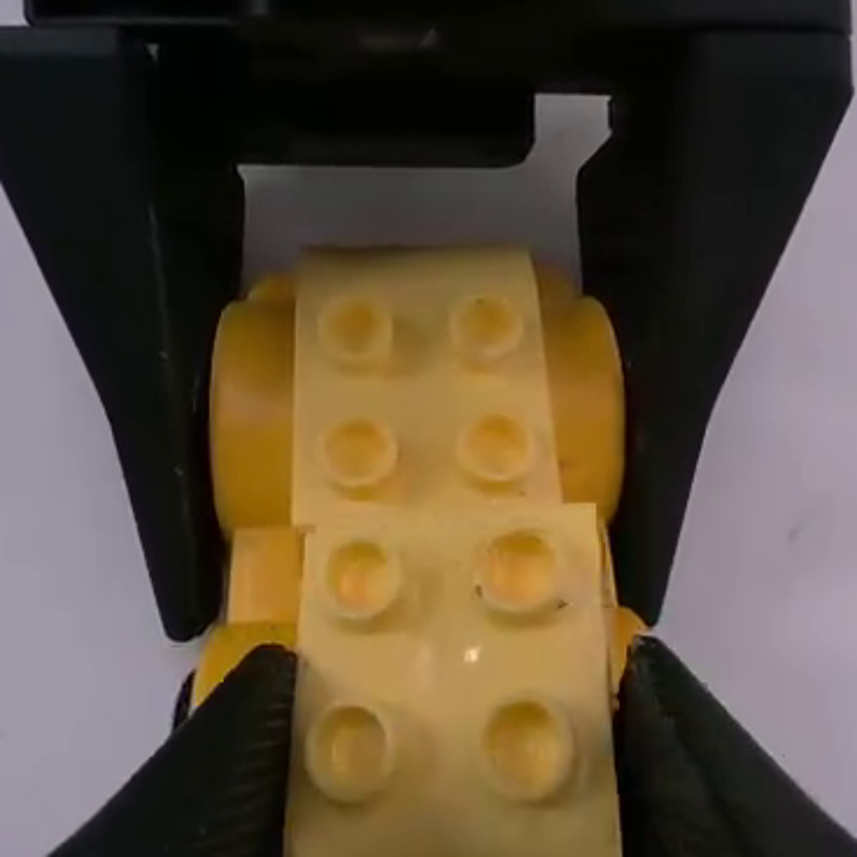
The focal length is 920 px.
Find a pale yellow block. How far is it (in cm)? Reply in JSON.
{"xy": [455, 783], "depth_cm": 8.1}
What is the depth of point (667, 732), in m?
0.07
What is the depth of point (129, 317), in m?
0.10
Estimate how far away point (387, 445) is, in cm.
9.4
